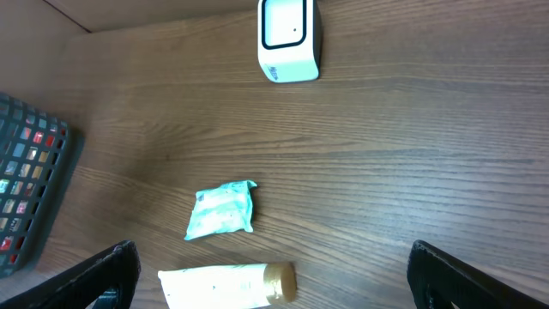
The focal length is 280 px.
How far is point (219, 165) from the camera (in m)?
0.48
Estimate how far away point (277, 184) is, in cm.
42.3
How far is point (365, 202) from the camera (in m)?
0.36
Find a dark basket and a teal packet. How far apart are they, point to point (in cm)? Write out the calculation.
Dark basket: pixel (40, 142), depth ~ 58.0 cm
Teal packet: pixel (221, 211), depth ~ 41.8 cm
Offset across the image ~ 42.6 cm
Depth offset = 58.0 - 41.8 = 16.2 cm
Distance = sqrt(offset across the image**2 + depth offset**2) = sqrt(42.6**2 + 16.2**2) = 45.6 cm
